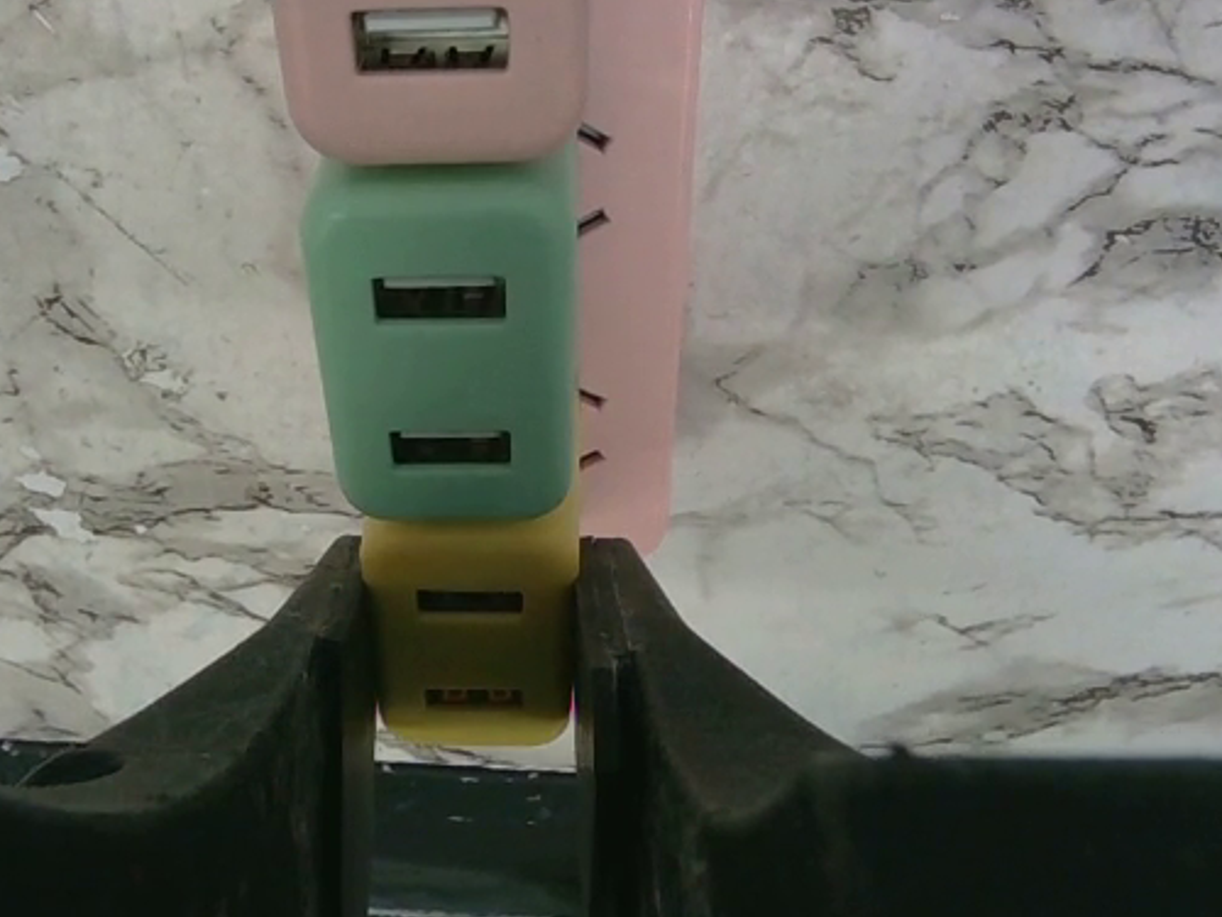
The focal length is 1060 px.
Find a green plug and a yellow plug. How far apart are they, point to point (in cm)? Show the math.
Green plug: pixel (443, 372), depth ≈ 10.3 cm
Yellow plug: pixel (475, 634), depth ≈ 12.7 cm
Gap across the image ≈ 3.0 cm
Depth gap = 12.7 − 10.3 = 2.4 cm
Straight-line distance = √(gap across the image² + depth gap²) = √(3.0² + 2.4²) = 3.8 cm
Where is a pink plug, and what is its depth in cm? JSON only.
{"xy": [419, 3], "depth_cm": 8.2}
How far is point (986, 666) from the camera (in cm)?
24.4
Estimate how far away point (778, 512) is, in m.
0.214
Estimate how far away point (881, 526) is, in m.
0.217
